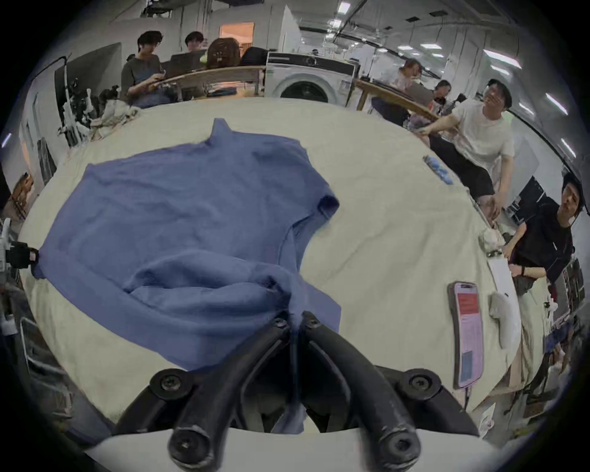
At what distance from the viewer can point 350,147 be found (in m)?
0.370

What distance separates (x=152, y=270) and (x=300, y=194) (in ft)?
0.633

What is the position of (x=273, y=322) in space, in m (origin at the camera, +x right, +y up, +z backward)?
(-0.012, -0.048, -0.089)

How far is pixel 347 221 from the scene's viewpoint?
0.227m

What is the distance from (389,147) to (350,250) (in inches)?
16.87

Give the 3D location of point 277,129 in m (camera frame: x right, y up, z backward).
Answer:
(-0.042, 0.265, -0.381)

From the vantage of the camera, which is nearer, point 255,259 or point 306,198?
point 255,259

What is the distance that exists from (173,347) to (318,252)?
0.175 metres

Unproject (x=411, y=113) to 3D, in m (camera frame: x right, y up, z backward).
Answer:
(1.304, 1.374, -1.339)

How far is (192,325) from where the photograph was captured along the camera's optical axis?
117mm

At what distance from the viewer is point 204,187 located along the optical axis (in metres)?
0.227

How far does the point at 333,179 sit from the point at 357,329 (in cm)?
22.6

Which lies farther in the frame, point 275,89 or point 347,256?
point 275,89

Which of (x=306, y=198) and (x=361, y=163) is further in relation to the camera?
(x=361, y=163)

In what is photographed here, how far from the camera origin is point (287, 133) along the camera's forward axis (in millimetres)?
371

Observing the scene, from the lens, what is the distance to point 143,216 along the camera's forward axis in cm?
18.8

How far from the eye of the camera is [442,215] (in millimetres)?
282

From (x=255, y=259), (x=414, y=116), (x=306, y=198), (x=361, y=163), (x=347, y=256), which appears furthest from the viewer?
(x=414, y=116)

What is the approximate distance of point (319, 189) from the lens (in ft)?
0.727

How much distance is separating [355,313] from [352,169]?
25.7 cm

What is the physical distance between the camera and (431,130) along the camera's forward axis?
0.802 m

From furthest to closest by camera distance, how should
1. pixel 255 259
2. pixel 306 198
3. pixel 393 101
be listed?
pixel 393 101
pixel 306 198
pixel 255 259

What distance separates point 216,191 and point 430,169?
0.599 metres
